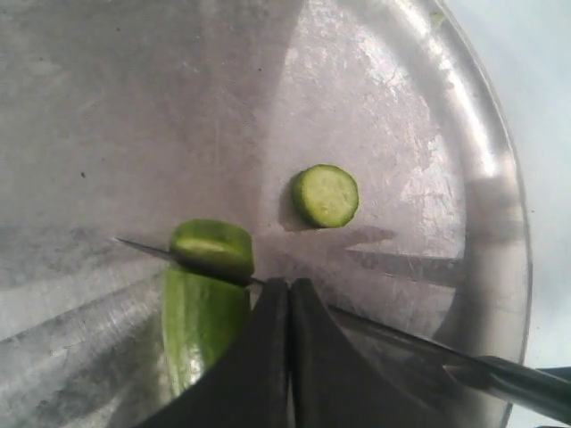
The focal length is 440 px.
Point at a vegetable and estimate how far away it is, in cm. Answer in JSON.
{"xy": [205, 309], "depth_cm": 10.6}
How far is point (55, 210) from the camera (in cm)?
11.1
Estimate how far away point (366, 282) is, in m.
0.15
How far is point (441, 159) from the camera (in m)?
0.17
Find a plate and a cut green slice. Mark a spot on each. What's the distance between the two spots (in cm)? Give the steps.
Plate: pixel (152, 115), depth ~ 12.6 cm
Cut green slice: pixel (324, 191), depth ~ 13.4 cm
Offset across the image ~ 5.4 cm
Depth offset = 13.4 - 12.6 = 0.8 cm
Straight-line distance = sqrt(offset across the image**2 + depth offset**2) = sqrt(5.4**2 + 0.8**2) = 5.5 cm
